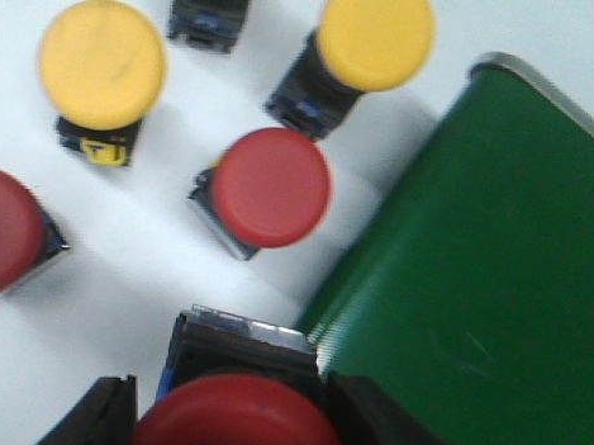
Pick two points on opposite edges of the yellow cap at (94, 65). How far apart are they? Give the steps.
Actual size ≈ 3.7 cm
Edges: (39, 65), (165, 65)
Apparent size = 165 - 39 = 126 px
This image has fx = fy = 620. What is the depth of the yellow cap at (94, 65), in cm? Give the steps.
Distance = focal length × actual size / apparent size = 620 × 3.7 / 126 = 18.2 cm
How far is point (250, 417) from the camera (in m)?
0.097
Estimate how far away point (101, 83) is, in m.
0.187
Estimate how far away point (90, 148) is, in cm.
22.4
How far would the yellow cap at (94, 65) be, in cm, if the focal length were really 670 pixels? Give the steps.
Distance = focal length × actual size / apparent size = 670 × 3.7 / 126 = 19.7 cm
